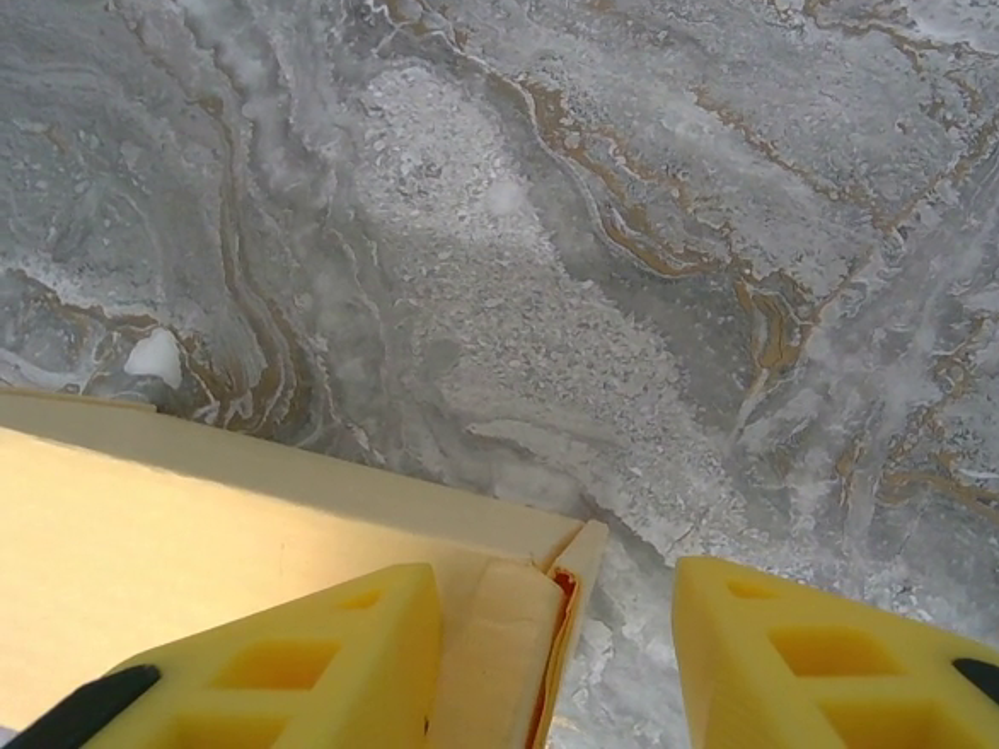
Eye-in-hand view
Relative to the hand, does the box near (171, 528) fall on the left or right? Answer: I'd say left.
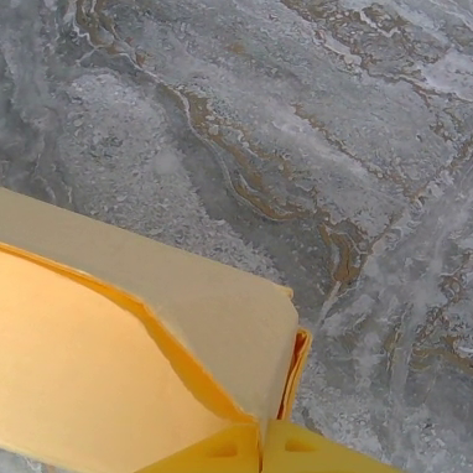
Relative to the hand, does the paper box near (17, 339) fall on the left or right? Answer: I'd say left.
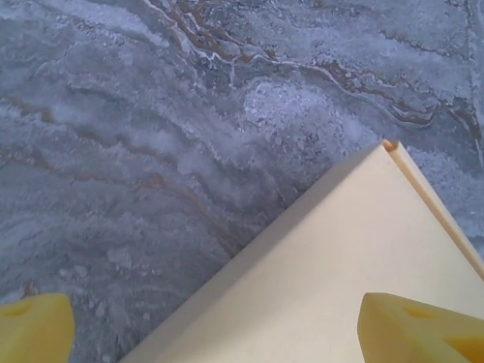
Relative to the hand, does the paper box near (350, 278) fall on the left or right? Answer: I'd say right.
